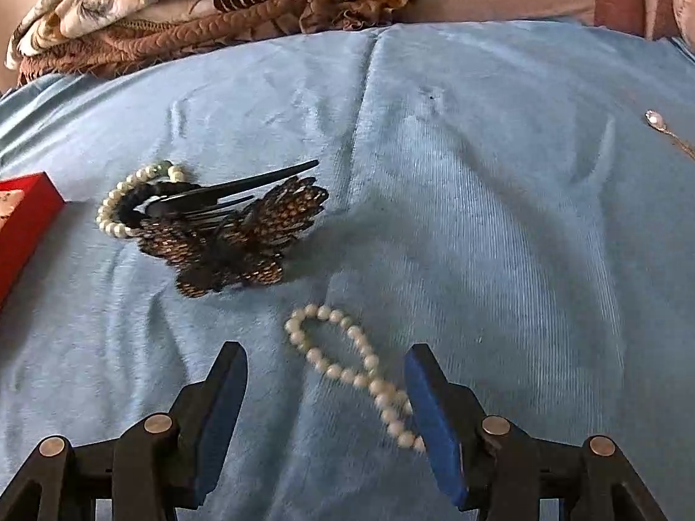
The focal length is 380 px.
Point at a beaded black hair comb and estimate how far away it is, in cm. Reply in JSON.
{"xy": [220, 245], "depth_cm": 16.0}
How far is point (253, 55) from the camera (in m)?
0.382
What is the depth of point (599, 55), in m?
0.273
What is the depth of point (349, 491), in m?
0.113
